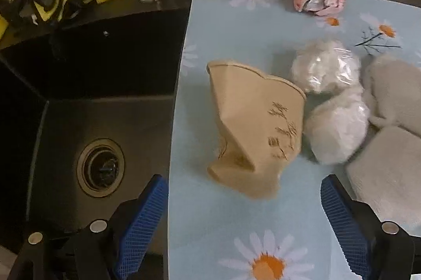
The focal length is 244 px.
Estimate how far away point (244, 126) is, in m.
0.140
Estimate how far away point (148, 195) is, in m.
0.093
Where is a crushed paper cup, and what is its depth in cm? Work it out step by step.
Pixel: (257, 128)
Endpoints: (246, 195), (257, 69)
Span in the image = √((257 − 246)² + (195 − 69)²) = 126 px
Physical span ≈ 8.0 cm
Depth = focal length × physical span / span in the image = 244 × 8.0 / 126 = 15.5 cm
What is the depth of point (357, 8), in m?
0.270
